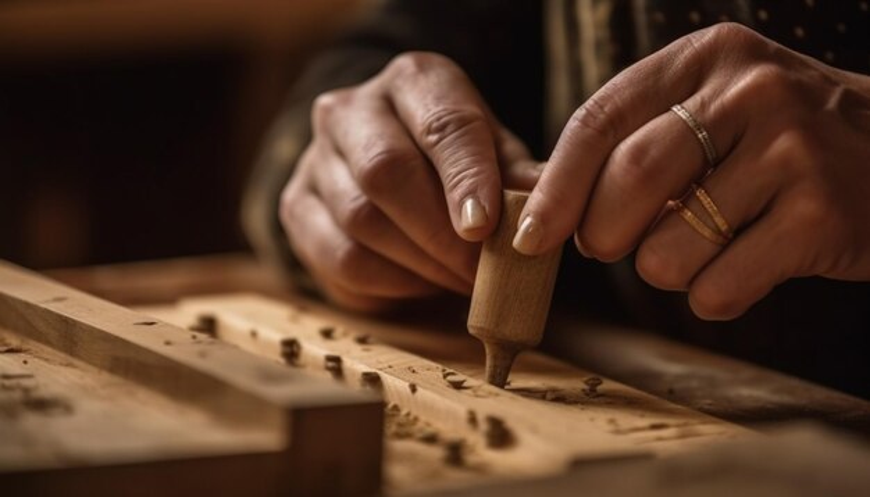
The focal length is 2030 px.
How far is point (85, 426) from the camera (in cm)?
51.3
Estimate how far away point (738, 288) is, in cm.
60.3
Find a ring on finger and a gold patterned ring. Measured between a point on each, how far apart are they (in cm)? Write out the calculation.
Ring on finger: at (712, 213), depth: about 60.1 cm
Gold patterned ring: at (698, 133), depth: about 59.8 cm
Gap across the image: about 2.4 cm
Depth gap = 60.1 - 59.8 = 0.3 cm
Straight-line distance = sqrt(gap across the image^2 + depth gap^2) = sqrt(2.4^2 + 0.3^2) = 2.4 cm
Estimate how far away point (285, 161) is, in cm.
86.9
